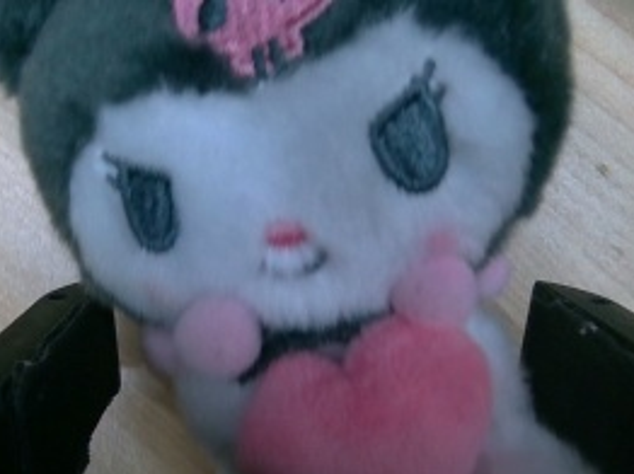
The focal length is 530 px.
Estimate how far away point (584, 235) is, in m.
0.106
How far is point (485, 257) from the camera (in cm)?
5.6
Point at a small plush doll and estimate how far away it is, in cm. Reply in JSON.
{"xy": [294, 151], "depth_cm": 5.1}
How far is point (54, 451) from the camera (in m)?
0.070
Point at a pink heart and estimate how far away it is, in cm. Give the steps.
Location: (364, 431)
Opposite edges: (253, 401), (481, 440)
Apparent size = √((481 - 253)² + (440 - 401)²) = 231 px
Actual size ≈ 2.3 cm
Depth = focal length × actual size / apparent size = 530 × 2.3 / 231 = 5.3 cm
